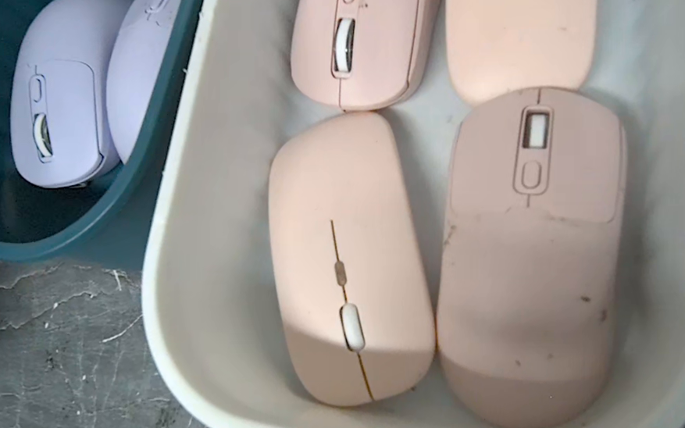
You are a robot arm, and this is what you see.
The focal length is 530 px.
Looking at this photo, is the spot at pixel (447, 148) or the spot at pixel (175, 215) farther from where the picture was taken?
The farther one is the spot at pixel (447, 148).
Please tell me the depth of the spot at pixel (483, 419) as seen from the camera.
Around 172 mm.
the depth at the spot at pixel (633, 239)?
158 mm from the camera.
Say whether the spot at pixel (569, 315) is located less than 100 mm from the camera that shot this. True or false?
false
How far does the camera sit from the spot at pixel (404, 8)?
Roughly 205 mm.
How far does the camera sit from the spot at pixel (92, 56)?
Estimated at 265 mm.
